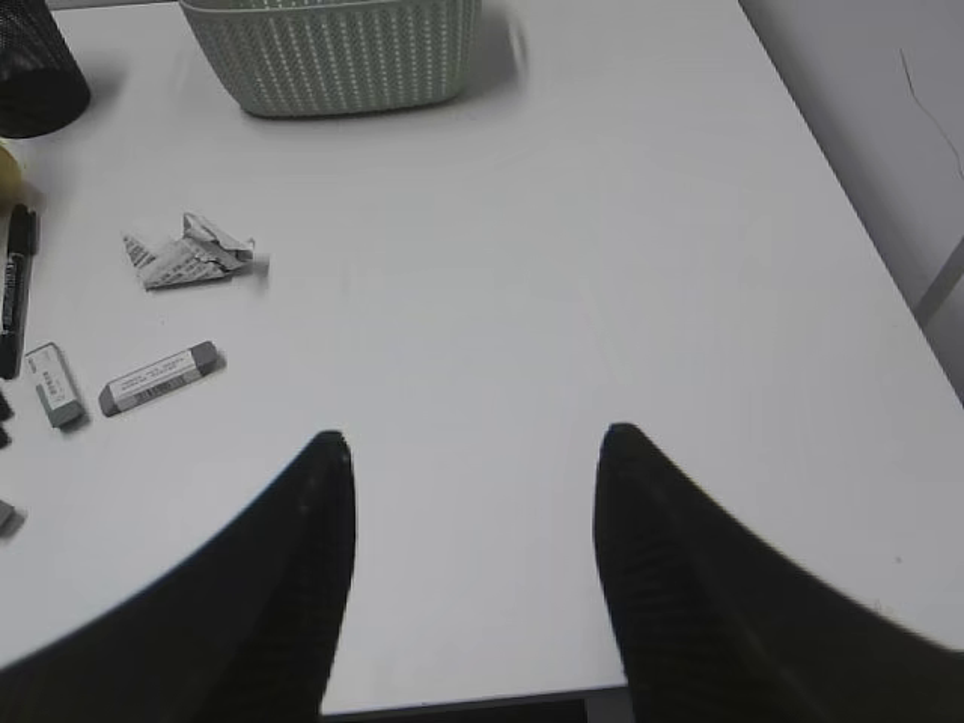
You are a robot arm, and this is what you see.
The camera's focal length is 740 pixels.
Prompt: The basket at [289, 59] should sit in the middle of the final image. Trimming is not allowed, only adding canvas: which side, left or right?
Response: Left

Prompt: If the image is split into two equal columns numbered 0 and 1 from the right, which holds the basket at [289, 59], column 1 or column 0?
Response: Column 1

